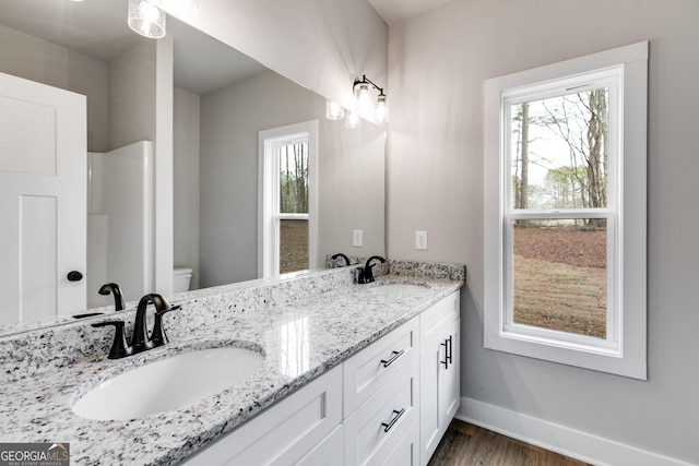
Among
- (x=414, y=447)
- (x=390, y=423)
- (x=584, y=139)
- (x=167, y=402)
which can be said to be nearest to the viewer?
(x=167, y=402)

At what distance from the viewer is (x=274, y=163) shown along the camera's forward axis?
1519mm

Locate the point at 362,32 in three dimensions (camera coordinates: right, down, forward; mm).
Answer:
(79, -1267, 2084)

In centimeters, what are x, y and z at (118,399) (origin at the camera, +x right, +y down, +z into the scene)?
(-55, 40, 78)

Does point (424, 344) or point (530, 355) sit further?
point (530, 355)

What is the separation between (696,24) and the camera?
1464mm

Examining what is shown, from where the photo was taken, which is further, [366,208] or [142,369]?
[366,208]

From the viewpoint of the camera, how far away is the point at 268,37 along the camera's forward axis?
1456 millimetres

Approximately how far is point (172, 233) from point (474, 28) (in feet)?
6.73

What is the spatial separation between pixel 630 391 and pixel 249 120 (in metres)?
2.20

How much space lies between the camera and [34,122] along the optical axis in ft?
2.60

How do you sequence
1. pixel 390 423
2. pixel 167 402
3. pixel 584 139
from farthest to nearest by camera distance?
1. pixel 584 139
2. pixel 390 423
3. pixel 167 402

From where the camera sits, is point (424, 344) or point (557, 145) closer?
point (424, 344)

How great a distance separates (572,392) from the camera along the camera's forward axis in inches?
68.8

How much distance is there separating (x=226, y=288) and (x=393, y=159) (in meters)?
1.50

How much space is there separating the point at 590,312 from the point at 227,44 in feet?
7.13

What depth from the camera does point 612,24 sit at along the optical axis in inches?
64.1

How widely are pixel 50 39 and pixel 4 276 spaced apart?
0.59m

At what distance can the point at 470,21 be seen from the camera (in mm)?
2025

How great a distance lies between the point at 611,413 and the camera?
166 centimetres

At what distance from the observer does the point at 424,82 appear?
7.17 feet

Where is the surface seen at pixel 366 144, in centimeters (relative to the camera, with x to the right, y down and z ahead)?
(11, -59, 221)

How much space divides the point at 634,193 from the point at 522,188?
0.51 m
